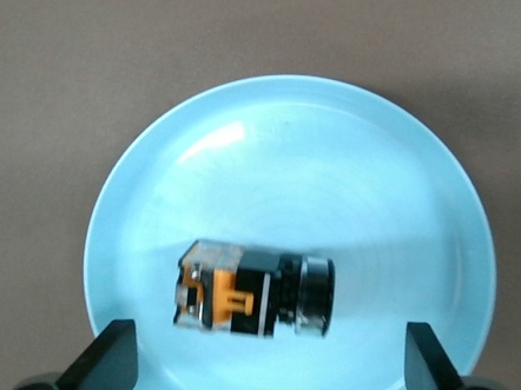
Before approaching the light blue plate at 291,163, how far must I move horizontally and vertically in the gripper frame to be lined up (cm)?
Shift 0.7 cm right and 6.3 cm up.
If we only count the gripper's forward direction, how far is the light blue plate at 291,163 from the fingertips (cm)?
Around 5.3 cm forward.
